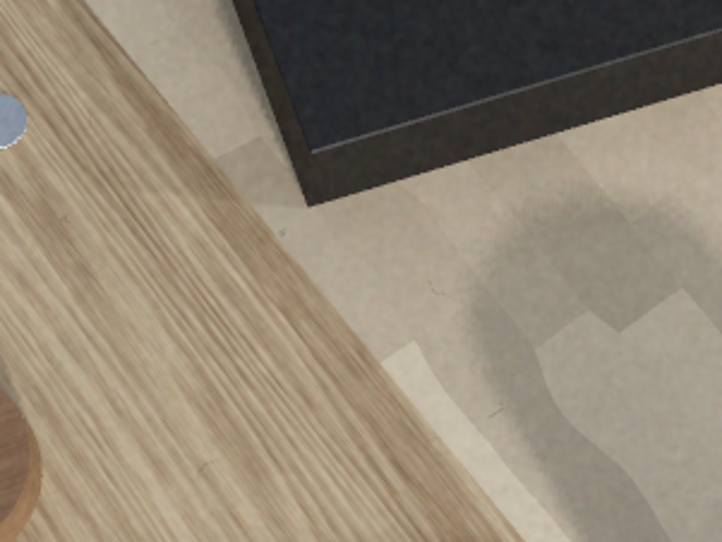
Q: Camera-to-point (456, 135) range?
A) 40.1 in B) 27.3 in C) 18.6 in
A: C)
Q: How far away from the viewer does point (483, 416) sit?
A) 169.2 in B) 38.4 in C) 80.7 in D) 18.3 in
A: D)
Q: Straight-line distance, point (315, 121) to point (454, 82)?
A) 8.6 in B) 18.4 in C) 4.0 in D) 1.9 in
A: D)
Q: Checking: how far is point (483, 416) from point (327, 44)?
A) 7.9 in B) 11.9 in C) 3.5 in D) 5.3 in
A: D)
